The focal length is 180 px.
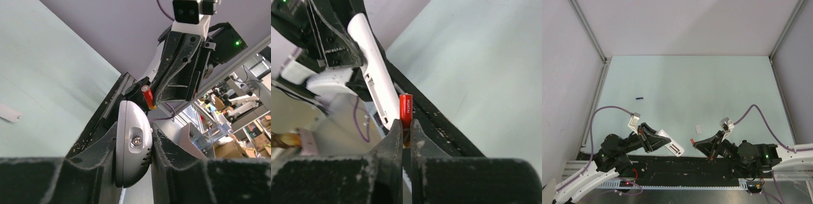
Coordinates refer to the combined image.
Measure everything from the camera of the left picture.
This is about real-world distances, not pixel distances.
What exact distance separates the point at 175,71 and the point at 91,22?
631mm

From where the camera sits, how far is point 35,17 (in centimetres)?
62.1

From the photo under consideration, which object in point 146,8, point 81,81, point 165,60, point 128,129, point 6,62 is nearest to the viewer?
point 128,129

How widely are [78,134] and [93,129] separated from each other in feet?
0.183

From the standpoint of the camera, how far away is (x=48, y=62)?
0.521m

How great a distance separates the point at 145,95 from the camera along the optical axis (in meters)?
0.226

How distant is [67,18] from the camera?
0.765 m

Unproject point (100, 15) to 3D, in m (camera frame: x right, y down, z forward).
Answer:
(-0.144, -0.352, 0.743)

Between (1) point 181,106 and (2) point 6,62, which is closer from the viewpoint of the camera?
(2) point 6,62

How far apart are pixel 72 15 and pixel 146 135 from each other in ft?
2.651

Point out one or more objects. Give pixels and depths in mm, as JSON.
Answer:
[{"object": "cover plate", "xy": [1, 111], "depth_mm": 339}]

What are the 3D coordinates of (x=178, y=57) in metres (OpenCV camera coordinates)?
(0.061, -0.064, 0.260)

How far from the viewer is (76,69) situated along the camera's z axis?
0.593 m

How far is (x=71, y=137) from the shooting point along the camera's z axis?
0.412 meters

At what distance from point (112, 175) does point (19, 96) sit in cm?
37.2

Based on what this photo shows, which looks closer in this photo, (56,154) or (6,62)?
(56,154)

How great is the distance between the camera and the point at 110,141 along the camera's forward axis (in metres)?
0.102

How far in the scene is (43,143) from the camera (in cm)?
35.8
